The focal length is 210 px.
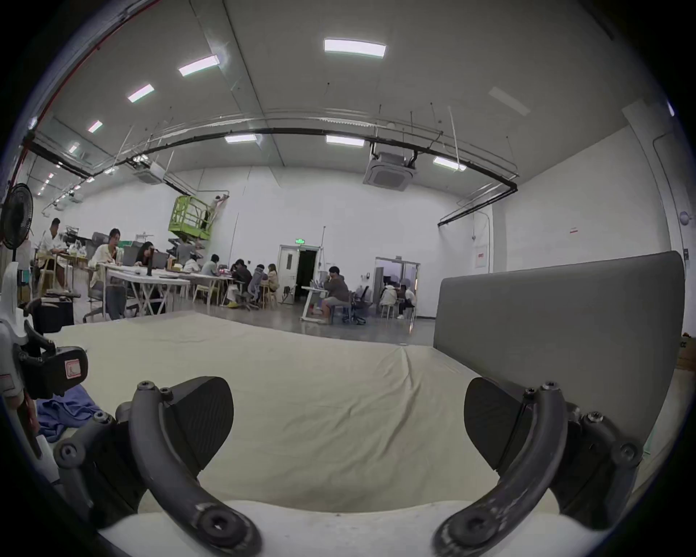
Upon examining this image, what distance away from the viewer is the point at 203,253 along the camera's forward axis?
683.1cm

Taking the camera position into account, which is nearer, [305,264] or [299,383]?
[299,383]

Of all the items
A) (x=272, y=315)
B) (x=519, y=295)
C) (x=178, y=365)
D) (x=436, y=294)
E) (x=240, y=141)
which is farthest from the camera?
(x=436, y=294)

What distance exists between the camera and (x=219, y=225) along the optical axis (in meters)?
6.935

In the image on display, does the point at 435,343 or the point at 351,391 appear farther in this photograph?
the point at 435,343

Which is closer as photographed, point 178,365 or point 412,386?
point 178,365

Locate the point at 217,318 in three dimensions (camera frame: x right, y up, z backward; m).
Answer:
(-0.984, -0.304, -1.340)

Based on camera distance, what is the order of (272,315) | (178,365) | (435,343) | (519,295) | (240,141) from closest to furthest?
(178,365), (519,295), (435,343), (272,315), (240,141)

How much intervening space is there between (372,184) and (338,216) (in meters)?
3.001

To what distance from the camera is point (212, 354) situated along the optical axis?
718 millimetres

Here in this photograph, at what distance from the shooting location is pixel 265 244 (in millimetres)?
7080

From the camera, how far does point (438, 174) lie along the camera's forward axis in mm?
6526

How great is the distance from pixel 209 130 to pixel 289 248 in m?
5.104

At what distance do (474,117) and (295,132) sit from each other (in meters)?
4.229

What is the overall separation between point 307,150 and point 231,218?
3.834 m

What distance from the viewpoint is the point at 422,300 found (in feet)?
24.330

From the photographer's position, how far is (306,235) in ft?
23.635

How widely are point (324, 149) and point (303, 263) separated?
4.103 meters

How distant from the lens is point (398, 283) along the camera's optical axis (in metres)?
7.430

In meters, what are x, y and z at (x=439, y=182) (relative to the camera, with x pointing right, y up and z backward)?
(3.585, 3.748, -7.012)

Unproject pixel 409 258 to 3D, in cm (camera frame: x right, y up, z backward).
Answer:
(229.7, 74.2, -741.5)

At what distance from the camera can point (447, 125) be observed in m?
3.987

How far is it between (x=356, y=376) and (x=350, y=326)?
3971mm
